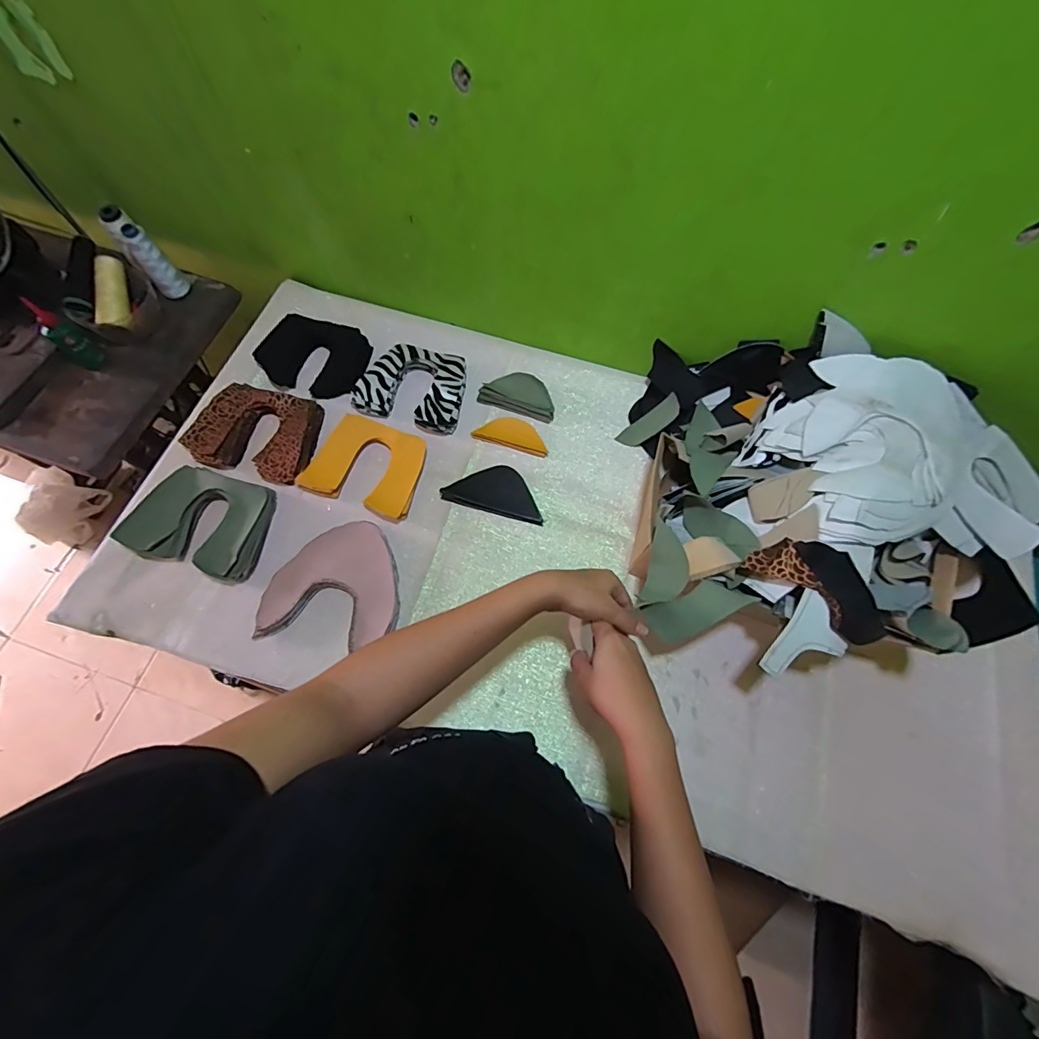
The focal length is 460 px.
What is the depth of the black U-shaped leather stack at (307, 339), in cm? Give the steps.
Edge pixels: (260, 342), (364, 372)
True span ≈ 17.0 cm
Span in the image = √((364 − 260)² + (372 − 342)²) = 108 px
Depth = focal length × true span / span in the image = 460 × 17.0 / 108 = 72.4 cm
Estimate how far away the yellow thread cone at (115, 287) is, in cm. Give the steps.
Edge pixels: (113, 256), (113, 327)
True span ≈ 11.0 cm
Span in the image = 327 − 256 = 71 px
Depth = focal length × true span / span in the image = 460 × 11.0 / 71 = 71.3 cm
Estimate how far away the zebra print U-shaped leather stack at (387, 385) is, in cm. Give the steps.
Edge pixels: (355, 383), (461, 408)
True span ≈ 16.5 cm
Span in the image = √((461 − 355)² + (408 − 383)²) = 109 px
Depth = focal length × true span / span in the image = 460 × 16.5 / 109 = 69.6 cm
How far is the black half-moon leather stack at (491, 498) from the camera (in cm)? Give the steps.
Edge pixels: (440, 489), (542, 517)
True span ≈ 15.0 cm
Span in the image = √((542 − 440)² + (517 − 489)²) = 106 px
Depth = focal length × true span / span in the image = 460 × 15.0 / 106 = 65.1 cm
